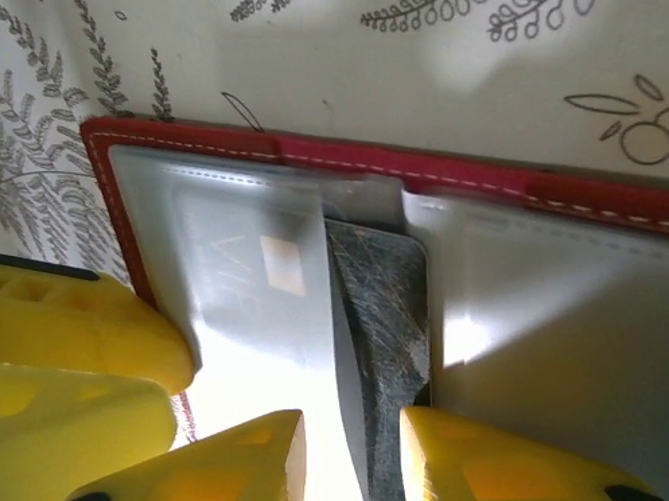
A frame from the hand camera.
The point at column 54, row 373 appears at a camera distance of 105 millimetres.
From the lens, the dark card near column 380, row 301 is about 87 millimetres away.
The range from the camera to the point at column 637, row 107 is 55 millimetres.
